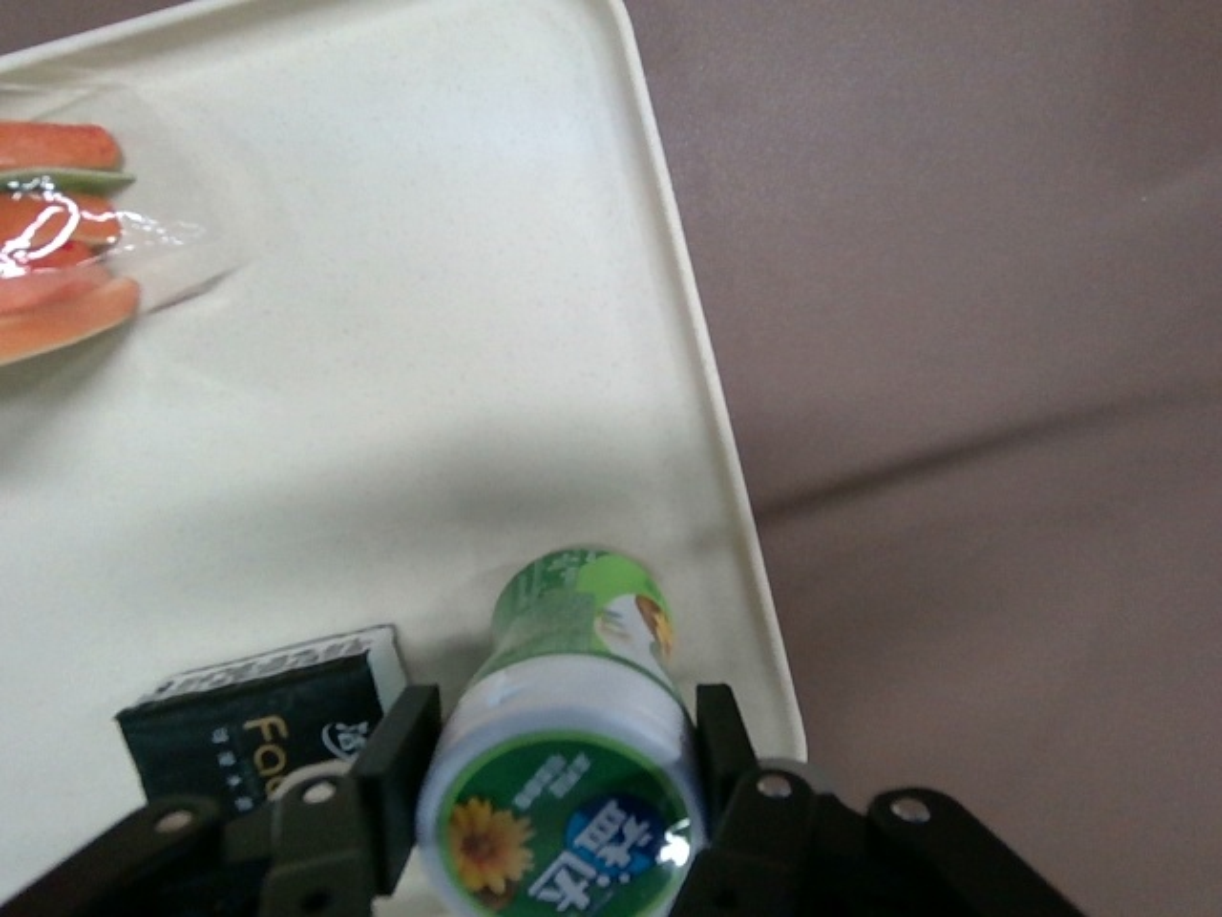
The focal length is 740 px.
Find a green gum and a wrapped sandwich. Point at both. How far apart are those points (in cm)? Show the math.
Green gum: at (566, 736), depth ≈ 12.8 cm
Wrapped sandwich: at (67, 239), depth ≈ 18.3 cm
Difference across the image ≈ 16.6 cm
Depth difference = 18.3 − 12.8 = 5.5 cm
Straight-line distance = √(difference across the image² + depth difference²) = √(16.6² + 5.5²) = 17.5 cm
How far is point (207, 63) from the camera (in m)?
0.19
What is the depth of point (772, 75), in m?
0.20
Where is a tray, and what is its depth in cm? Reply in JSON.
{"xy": [382, 344], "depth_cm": 20.8}
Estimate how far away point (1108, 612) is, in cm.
22.6
